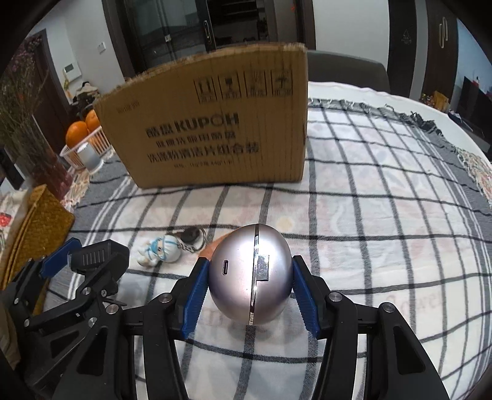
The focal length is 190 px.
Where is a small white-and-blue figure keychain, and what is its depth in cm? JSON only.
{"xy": [161, 251], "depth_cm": 16.1}
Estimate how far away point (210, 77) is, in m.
0.12
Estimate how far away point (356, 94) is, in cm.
40.7
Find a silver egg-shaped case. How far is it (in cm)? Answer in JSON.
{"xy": [251, 274], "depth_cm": 9.4}
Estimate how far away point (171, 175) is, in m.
0.22
